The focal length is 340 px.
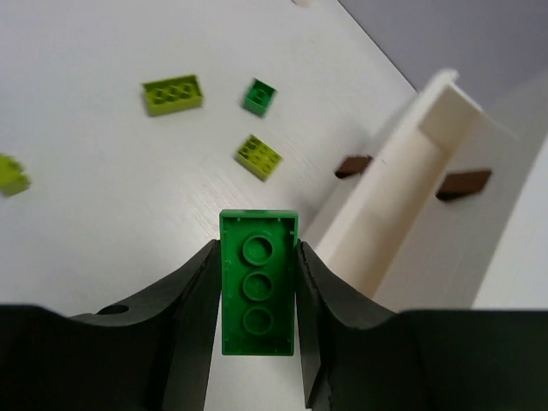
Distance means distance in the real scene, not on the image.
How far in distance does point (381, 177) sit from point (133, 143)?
0.277 m

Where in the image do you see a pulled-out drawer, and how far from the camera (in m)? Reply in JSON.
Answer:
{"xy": [403, 202], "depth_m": 0.343}

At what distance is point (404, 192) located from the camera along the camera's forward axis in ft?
1.132

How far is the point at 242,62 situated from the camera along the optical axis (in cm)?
44.3

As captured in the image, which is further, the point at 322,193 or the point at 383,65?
the point at 383,65

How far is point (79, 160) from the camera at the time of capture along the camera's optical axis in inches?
14.58

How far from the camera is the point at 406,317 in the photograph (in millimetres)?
36

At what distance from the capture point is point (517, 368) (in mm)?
30

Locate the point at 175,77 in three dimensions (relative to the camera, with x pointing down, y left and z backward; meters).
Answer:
(-0.158, 0.121, -0.417)

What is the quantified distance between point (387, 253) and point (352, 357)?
29.3 cm

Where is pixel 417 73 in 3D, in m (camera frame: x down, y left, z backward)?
(-0.189, -0.206, -0.486)

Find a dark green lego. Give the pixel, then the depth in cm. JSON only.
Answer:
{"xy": [258, 285], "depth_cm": 14.5}

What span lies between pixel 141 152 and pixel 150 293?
0.334 m

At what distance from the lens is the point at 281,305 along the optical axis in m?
0.146

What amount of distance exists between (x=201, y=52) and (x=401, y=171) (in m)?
0.289

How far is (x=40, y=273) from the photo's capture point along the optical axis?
0.337m

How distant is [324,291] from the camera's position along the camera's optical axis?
0.089 m

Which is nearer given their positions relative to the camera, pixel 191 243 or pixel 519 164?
pixel 519 164

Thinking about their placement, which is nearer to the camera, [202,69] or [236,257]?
[236,257]
